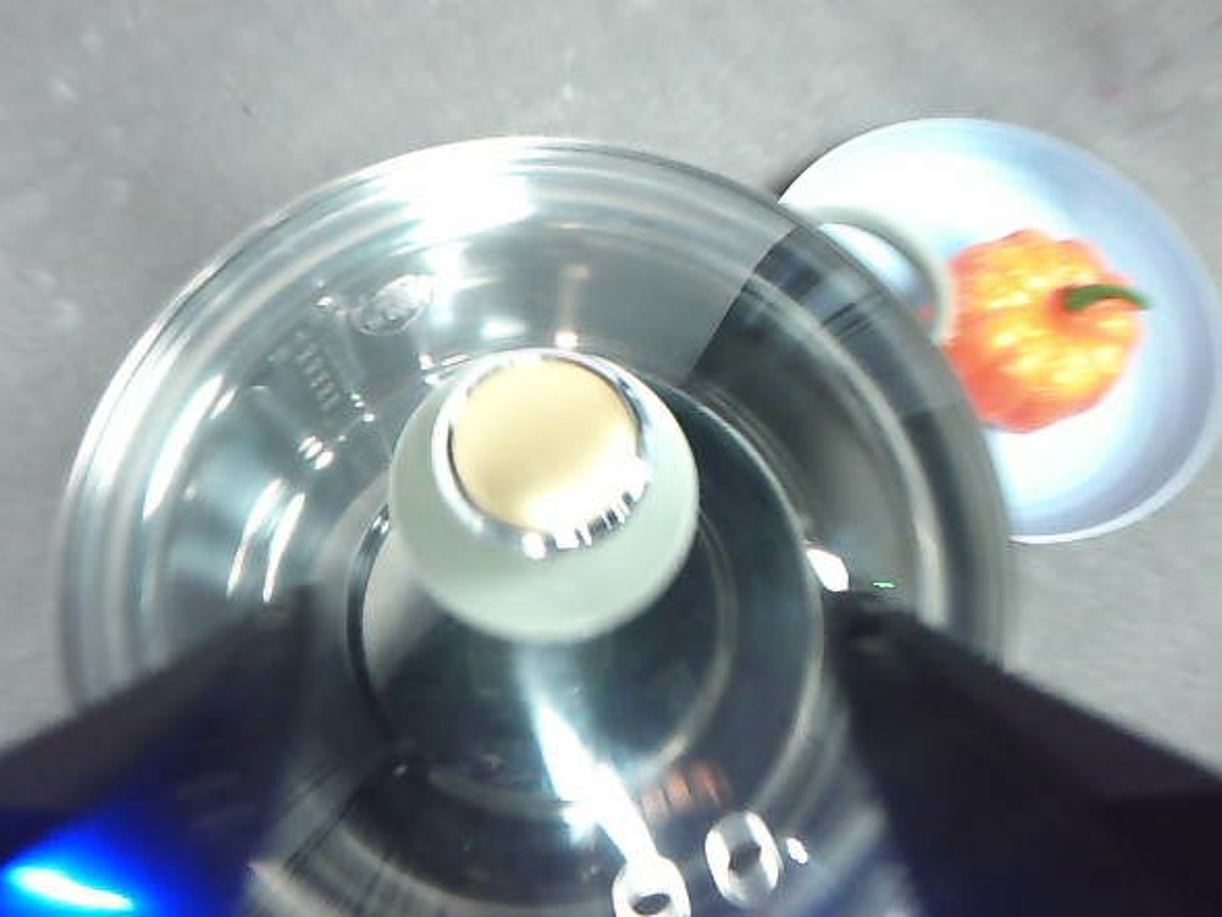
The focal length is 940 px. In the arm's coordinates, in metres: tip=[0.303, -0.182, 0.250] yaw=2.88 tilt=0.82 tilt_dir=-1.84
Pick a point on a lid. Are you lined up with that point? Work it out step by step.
Lid: at (569, 418)
Going straight down, the gripper lands at: (572, 782)
Gap right in the image ~ 0.000 m
Gap up in the image ~ 0.052 m
Image right, in the arm's axes = (cos(yaw), sin(yaw)) = (cos(2.88), sin(2.88)) = (-0.966, 0.259)
Image up, in the arm's axes = (-sin(yaw), cos(yaw)) = (-0.259, -0.966)
Move = gap right * image right + gap up * image up = 0.000 * (-0.966, 0.259) + 0.052 * (-0.259, -0.966) = (-0.013, -0.050) m
Goal = tip + move = (0.303, -0.182) + (-0.013, -0.050) = (0.290, -0.232) m
Length of the move = sqrt((-0.013)**2 + (-0.050)**2) = 0.052 m
Lined up (within 0.02 m)? 0.052 >= 0.02, so no
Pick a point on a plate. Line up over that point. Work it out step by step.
Plate: at (947, 181)
Going straight down, the gripper lands at: (572, 782)
Gap right in the image ~ 0.182 m
Gap up in the image ~ 0.269 m
Image right, in the arm's axes = (cos(yaw), sin(yaw)) = (cos(2.88), sin(2.88)) = (-0.966, 0.259)
Image up, in the arm's axes = (-sin(yaw), cos(yaw)) = (-0.259, -0.966)
Move = gap right * image right + gap up * image up = 0.182 * (-0.966, 0.259) + 0.269 * (-0.259, -0.966) = (-0.245, -0.213) m
Goal = tip + move = (0.303, -0.182) + (-0.245, -0.213) = (0.058, -0.395) m
Length of the move = sqrt((-0.245)**2 + (-0.213)**2) = 0.325 m
Already lined up (within 0.02 m)? 0.325 >= 0.02, so no
